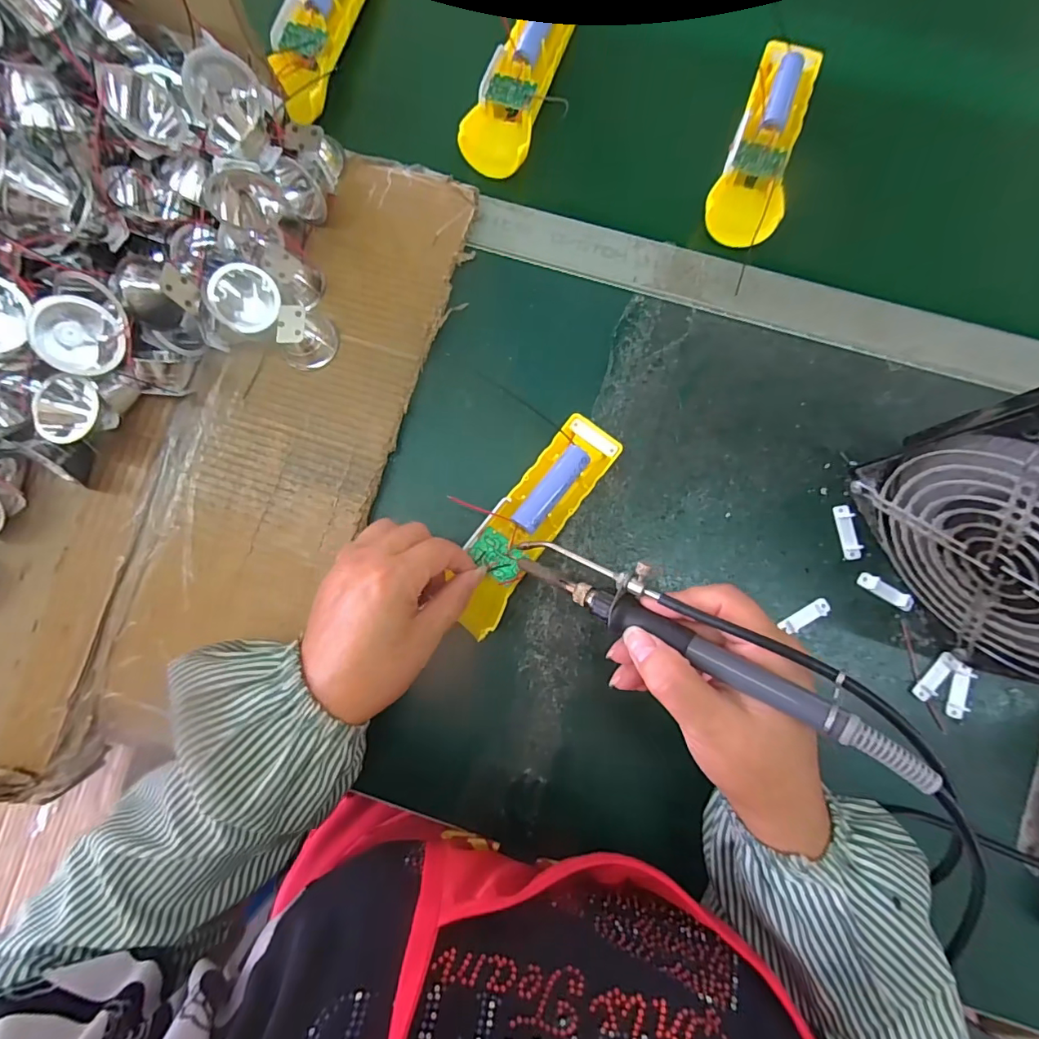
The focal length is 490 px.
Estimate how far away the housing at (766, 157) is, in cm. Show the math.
Opposite edges: (799, 45), (731, 248)
Physical size across the view ~ 15.6 cm
Size in the image = sqrt((799 - 731)**2 + (248 - 45)**2) = 214 px
Distance from the camera = focal length * physical size / size in the image = 490 * 15.6 / 214 = 35.7 cm
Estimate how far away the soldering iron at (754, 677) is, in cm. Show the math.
Opposite edges: (515, 548), (947, 779)
Physical size across the view ~ 23.4 cm
Size in the image = sqrt((947 - 515)**2 + (779 - 548)**2) = 490 px
Distance from the camera = focal length * physical size / size in the image = 490 * 23.4 / 490 = 23.4 cm
